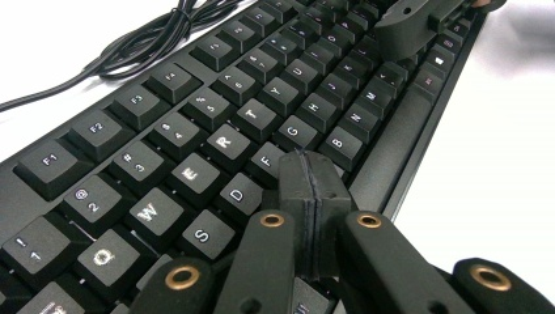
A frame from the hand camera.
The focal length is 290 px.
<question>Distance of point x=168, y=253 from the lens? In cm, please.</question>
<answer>9.4 cm.</answer>
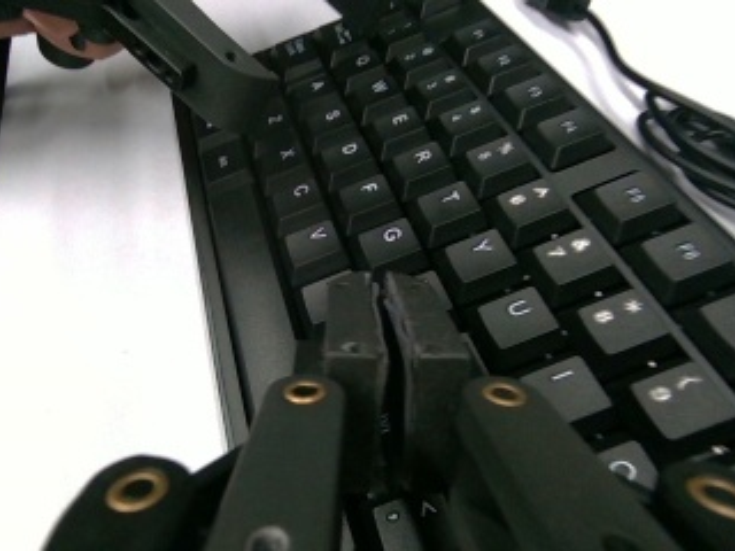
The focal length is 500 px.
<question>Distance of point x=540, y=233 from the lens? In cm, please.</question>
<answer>13.2 cm.</answer>
